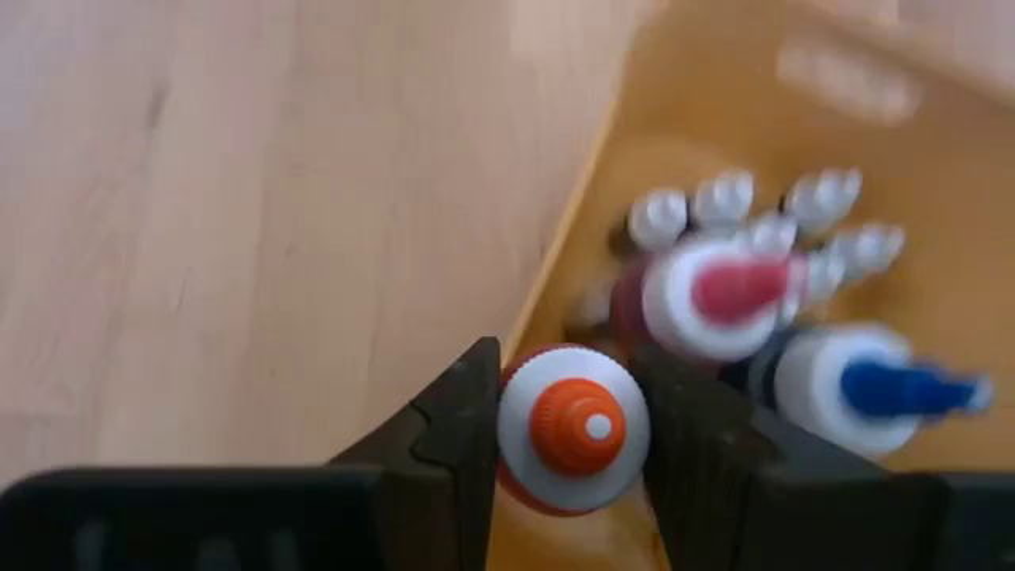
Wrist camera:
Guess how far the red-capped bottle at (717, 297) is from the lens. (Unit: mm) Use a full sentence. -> The depth of the red-capped bottle at (717, 297) is 109mm.
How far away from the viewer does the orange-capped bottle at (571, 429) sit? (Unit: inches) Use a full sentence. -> From the lens, the orange-capped bottle at (571, 429) is about 3in away.
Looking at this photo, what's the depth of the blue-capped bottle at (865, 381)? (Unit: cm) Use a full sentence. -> The blue-capped bottle at (865, 381) lies at roughly 10cm from the camera.
